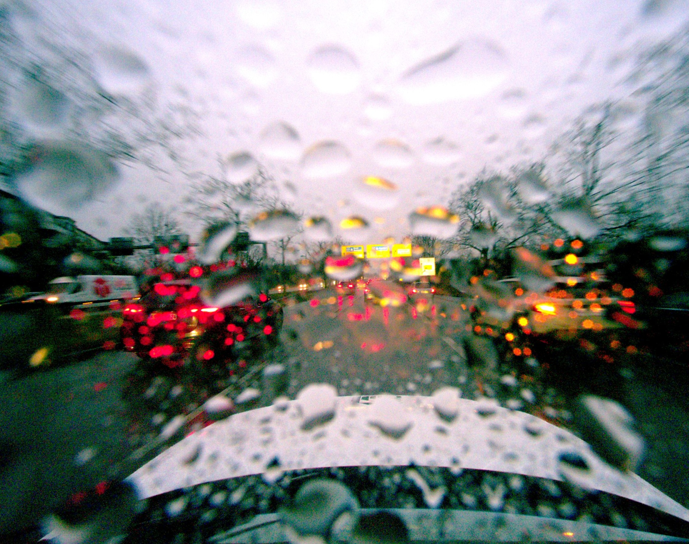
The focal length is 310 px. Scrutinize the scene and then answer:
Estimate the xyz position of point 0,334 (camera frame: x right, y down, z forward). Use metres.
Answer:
(-10.73, 1.96, 10.64)

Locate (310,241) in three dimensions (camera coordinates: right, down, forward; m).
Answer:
(-5.00, -4.60, 47.42)

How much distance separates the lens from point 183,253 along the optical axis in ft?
118

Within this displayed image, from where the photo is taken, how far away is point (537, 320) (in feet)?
16.5

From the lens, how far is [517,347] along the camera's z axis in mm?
5086

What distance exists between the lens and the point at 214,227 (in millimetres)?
20408

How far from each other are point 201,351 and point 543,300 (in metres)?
5.85

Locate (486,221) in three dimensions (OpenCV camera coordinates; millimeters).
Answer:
(12512, -4333, 26010)

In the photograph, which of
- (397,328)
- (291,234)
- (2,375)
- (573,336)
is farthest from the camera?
(397,328)

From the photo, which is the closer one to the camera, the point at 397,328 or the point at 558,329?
the point at 558,329

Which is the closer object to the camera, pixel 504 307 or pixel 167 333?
pixel 167 333

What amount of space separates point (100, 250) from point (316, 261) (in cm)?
2517

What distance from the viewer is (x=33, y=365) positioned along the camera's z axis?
19.4ft

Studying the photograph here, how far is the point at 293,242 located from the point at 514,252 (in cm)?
2374

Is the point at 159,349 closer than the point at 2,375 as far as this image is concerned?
Yes

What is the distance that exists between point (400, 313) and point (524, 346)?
138 feet

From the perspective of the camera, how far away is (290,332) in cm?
929

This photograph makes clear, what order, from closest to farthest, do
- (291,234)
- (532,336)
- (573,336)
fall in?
(573,336), (532,336), (291,234)

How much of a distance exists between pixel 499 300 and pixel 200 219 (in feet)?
62.6

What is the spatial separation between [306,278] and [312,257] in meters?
10.3

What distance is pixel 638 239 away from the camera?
1711 cm

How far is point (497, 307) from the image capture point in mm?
6754

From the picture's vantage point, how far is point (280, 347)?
294 inches
